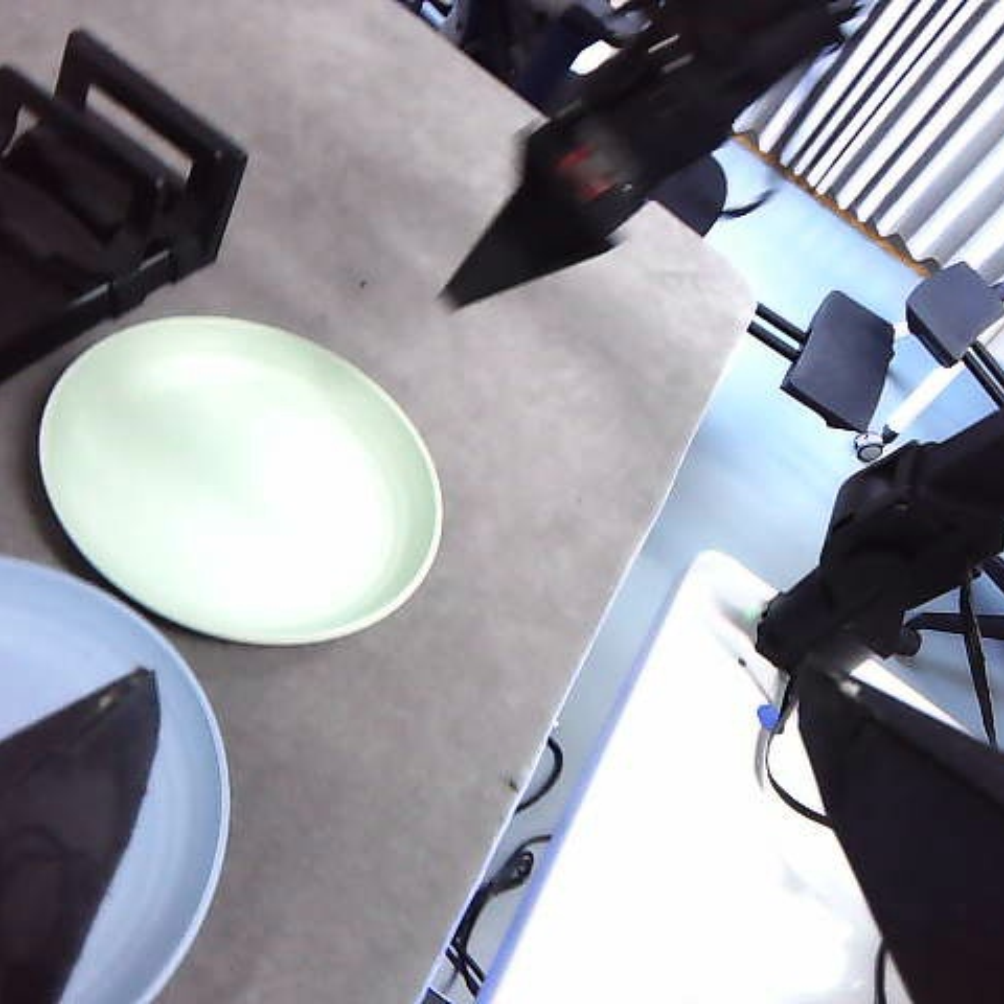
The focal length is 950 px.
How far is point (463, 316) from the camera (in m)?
0.66
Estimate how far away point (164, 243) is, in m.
0.53
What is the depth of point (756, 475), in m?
2.04
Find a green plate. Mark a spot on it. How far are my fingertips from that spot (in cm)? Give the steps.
Where the fingertips would meet: at (479, 695), depth ≈ 13.3 cm
Green plate: at (235, 471), depth ≈ 49.6 cm
Forward = object depth - fingertip depth = 49.6 - 13.3 = 36.3 cm
Right of the fingertips ≈ -12.8 cm
Down from the fingertips ≈ -4.4 cm
Straight-line distance = √(forward² + right² + down²) = √(36.3² + (-12.8)² + (-4.4)²) = 38.7 cm
